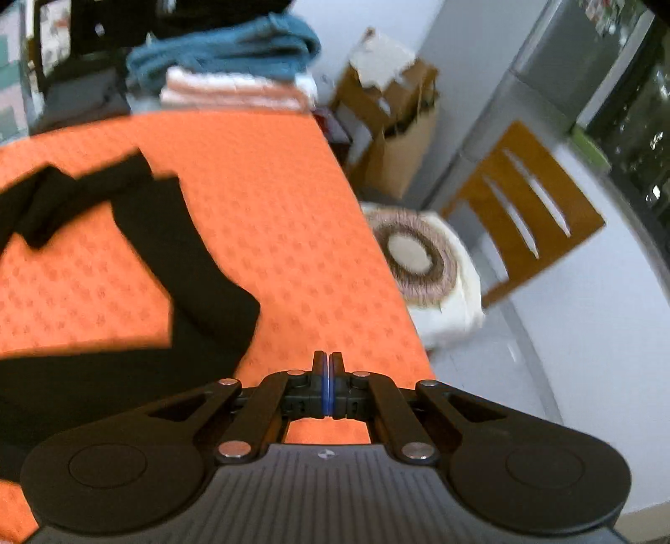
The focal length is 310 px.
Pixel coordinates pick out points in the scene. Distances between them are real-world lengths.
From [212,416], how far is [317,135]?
49.8 centimetres

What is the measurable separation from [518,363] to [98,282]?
1695mm

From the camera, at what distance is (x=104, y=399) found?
19.0 centimetres

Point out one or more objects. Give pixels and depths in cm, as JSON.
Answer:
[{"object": "cushioned stool", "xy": [423, 260], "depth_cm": 86.7}, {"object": "leggings", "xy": [173, 255], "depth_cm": 27.4}]

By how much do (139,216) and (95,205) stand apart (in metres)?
0.068

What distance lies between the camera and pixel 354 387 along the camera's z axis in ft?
0.324

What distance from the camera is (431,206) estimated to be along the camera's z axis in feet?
3.905

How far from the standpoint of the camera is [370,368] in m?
0.278

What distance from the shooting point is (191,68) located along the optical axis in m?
0.373

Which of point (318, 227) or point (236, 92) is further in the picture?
point (236, 92)

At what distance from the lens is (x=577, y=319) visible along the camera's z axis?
113.8 centimetres

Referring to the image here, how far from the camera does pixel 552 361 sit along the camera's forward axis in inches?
49.67

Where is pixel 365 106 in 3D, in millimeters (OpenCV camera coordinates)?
(131, -641, 981)

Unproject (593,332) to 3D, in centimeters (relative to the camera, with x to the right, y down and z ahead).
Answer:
(124.4, 22.6, 105.3)

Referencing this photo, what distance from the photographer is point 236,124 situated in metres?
0.438

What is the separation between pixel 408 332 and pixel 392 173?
67.9 cm

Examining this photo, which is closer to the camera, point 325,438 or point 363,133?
point 325,438
